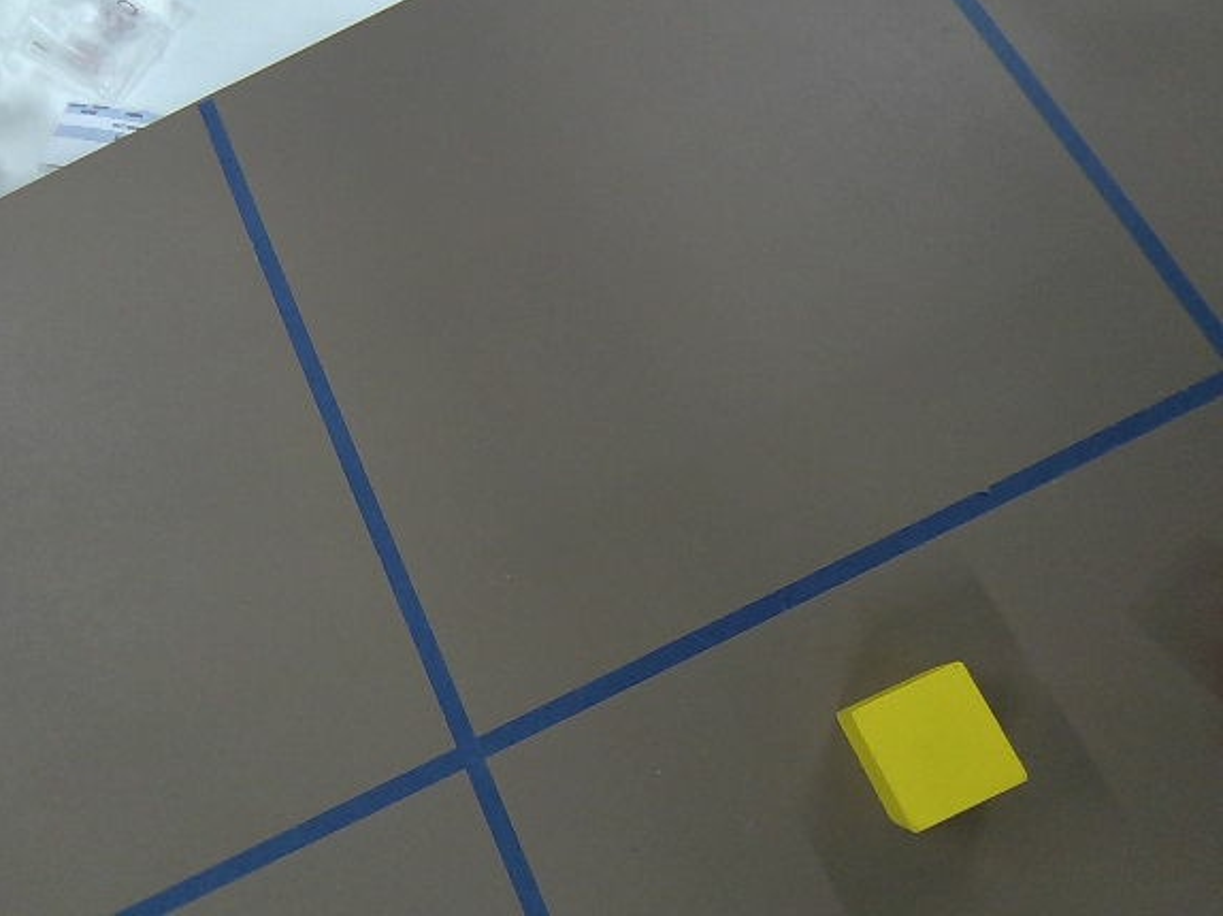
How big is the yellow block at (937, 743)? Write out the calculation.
Physical size ≈ 5.4 cm
Opposite edges: (870, 777), (992, 716)
Size in pixels = √((992 − 870)² + (777 − 716)²) = 136 px
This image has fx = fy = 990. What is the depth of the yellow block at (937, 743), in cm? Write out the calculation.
Distance from the camera = focal length × physical size ÷ size in pixels = 990 × 5.4 ÷ 136 = 39.3 cm
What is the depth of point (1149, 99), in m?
0.506
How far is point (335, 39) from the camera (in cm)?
58.7
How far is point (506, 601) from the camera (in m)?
0.482
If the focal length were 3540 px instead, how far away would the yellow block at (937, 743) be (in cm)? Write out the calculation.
Distance from the camera = focal length × physical size ÷ size in pixels = 3540 × 5.4 ÷ 136 = 140.6 cm
